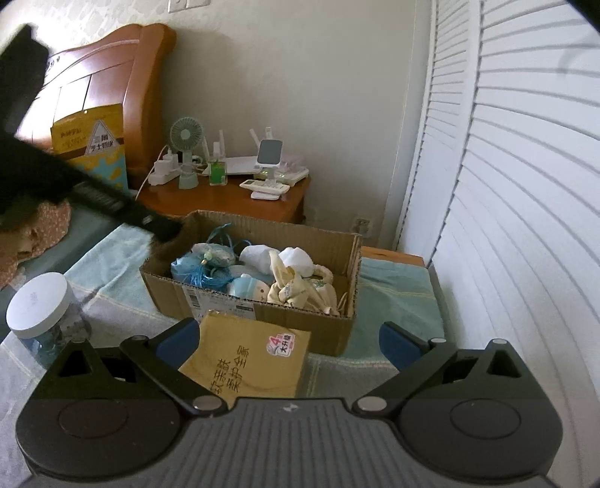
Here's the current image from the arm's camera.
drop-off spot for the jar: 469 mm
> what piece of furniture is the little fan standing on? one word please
nightstand
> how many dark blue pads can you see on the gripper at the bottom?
there are two dark blue pads.
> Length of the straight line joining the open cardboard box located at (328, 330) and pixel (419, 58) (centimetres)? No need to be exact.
85 centimetres.
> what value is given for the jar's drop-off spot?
469 mm
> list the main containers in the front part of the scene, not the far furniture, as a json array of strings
["open cardboard box", "clear jar with white lid", "small tan box with writing"]
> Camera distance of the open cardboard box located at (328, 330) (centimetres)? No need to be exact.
25 centimetres.
